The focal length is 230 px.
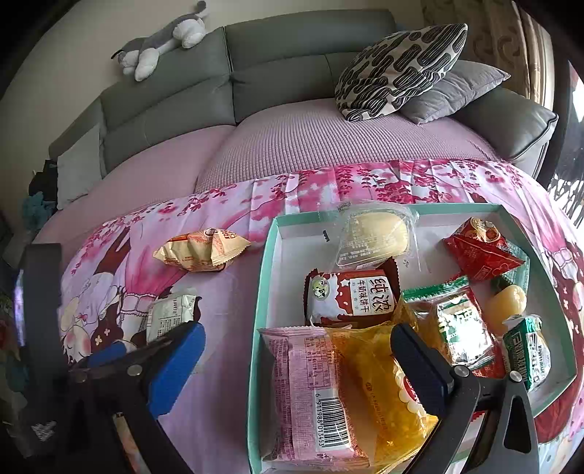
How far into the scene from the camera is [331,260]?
0.180 metres

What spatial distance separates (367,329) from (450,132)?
0.530 meters

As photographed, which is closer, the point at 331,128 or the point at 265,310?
the point at 265,310

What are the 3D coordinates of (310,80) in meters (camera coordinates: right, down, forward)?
(0.052, -0.672, 0.658)

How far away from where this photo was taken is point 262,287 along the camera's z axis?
180 millimetres

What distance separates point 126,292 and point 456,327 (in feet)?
1.145

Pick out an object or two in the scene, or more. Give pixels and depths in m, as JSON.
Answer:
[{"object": "grey sofa", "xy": [292, 73], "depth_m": 0.651}]

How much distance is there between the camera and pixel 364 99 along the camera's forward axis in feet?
1.334

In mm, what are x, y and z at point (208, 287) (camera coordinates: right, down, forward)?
(-92, 31, 224)

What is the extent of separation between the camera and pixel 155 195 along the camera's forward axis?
436 mm

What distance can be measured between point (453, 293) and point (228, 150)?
51.5 centimetres

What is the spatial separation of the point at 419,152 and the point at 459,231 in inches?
10.14

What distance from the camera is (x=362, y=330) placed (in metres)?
0.131

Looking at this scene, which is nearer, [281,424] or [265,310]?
[281,424]

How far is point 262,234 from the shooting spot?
10.23 inches

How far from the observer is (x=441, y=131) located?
1.241 ft

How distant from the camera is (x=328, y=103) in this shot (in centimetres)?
58.1

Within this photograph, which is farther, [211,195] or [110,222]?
[110,222]
